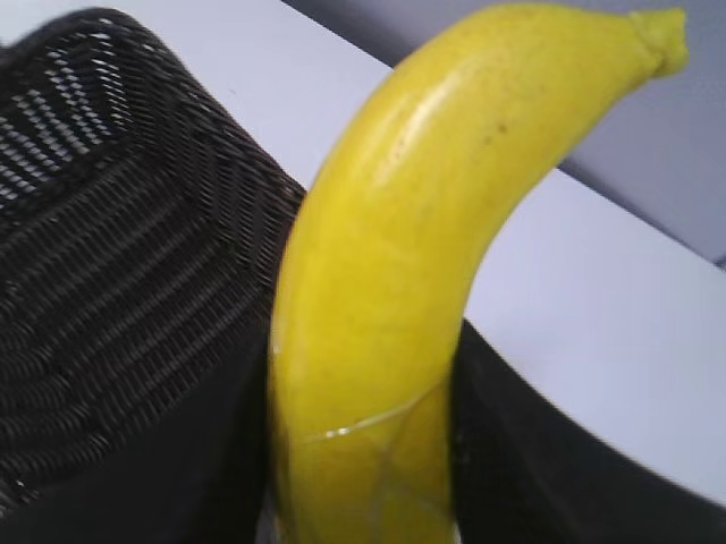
| camera depth of the banana located at <396, 283> | 3.3 inches |
| point-to-point distance the spot at pixel <619, 391>–the banana located at <396, 283> | 10.8 inches |
| Euclidean the spot at pixel <195, 316>–the spot at pixel <85, 161> | 5.5 inches |
| farther from lens, the spot at pixel <195, 316> or the spot at pixel <323, 76> | The spot at pixel <323, 76> |
